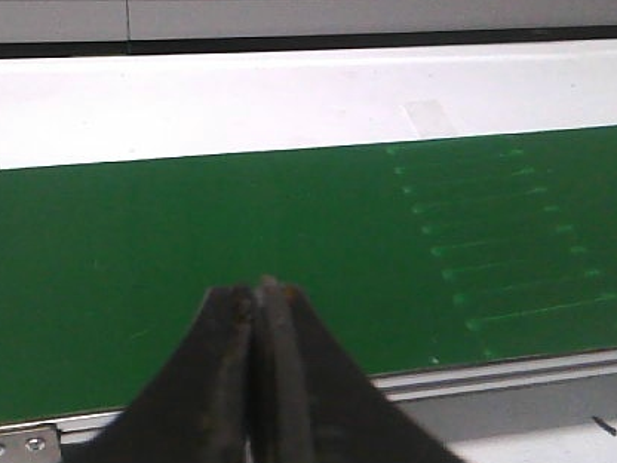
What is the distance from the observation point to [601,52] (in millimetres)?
650

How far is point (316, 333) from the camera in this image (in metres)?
0.10

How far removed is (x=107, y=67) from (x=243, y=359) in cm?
51.5

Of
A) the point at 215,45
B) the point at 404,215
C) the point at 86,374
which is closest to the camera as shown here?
the point at 86,374

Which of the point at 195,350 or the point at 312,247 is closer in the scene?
the point at 195,350

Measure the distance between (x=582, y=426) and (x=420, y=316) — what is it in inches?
4.76

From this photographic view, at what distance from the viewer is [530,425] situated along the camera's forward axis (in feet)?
1.31

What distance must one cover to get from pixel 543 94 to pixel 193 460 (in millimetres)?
584

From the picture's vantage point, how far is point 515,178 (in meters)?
0.42

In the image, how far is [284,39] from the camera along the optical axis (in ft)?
1.99

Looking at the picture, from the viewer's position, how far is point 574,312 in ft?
1.19

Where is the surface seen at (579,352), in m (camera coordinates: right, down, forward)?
(0.121, 0.054, 0.348)

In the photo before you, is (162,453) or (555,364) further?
(555,364)

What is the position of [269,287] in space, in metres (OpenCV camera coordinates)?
(-0.007, 0.009, 0.121)

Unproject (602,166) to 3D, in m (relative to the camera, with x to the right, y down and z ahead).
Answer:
(0.170, -0.038, 0.438)

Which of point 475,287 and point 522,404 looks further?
point 522,404

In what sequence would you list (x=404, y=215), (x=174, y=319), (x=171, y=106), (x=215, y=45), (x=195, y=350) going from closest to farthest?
1. (x=195, y=350)
2. (x=174, y=319)
3. (x=404, y=215)
4. (x=171, y=106)
5. (x=215, y=45)

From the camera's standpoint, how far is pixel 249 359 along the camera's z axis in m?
0.10

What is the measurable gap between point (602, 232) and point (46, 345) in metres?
0.29

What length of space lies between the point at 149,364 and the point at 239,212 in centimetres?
9.9

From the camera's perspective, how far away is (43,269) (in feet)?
1.12

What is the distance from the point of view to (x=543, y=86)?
1.988ft

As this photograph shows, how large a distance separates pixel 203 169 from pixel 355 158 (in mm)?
88
